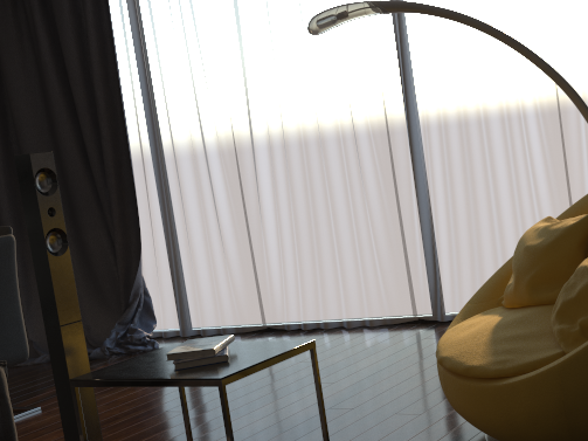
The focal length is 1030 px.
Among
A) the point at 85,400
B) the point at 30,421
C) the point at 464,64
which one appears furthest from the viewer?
the point at 464,64

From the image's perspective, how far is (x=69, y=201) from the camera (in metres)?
7.43

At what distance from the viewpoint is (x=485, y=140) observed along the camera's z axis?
19.6ft

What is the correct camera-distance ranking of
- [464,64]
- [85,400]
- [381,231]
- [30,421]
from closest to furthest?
[85,400] → [30,421] → [464,64] → [381,231]

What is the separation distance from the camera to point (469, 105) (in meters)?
6.00

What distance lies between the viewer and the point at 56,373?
373cm

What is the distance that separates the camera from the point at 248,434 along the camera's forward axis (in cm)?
452

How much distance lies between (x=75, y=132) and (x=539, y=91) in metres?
3.21

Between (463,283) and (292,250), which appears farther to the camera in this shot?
(292,250)

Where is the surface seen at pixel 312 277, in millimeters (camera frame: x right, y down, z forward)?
(121, 367, 6727)

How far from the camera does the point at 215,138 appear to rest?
697cm

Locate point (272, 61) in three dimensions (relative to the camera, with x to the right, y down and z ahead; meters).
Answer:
(-0.12, -1.00, 6.69)

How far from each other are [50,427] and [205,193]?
7.11 ft

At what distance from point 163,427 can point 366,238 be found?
2056 mm

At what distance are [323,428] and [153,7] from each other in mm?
4254

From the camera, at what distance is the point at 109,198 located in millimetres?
7200

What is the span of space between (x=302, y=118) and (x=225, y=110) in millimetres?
571

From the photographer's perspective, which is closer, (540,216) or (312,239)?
(540,216)

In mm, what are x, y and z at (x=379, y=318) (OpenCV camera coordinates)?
(528, 618, 6509)

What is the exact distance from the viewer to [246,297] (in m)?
7.00

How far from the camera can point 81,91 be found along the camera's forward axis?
7.19m

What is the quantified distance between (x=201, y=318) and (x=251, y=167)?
3.58 ft

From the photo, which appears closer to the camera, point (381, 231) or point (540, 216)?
point (540, 216)
